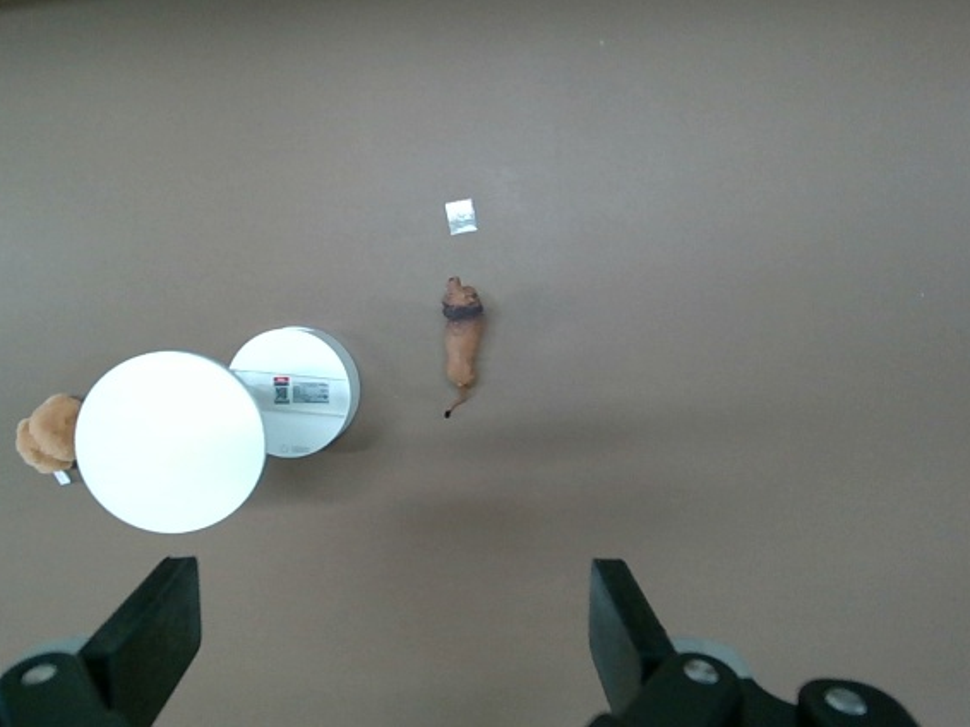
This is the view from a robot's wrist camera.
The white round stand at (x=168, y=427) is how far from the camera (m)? That's 0.417 metres.
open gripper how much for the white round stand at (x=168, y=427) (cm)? 11.8 centimetres, roughly.
